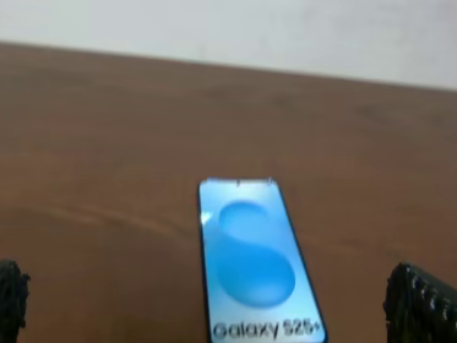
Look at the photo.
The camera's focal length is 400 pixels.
- move to the phone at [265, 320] in tool frame: right 3.6 centimeters / down 14.3 centimeters / forward 10.8 centimeters
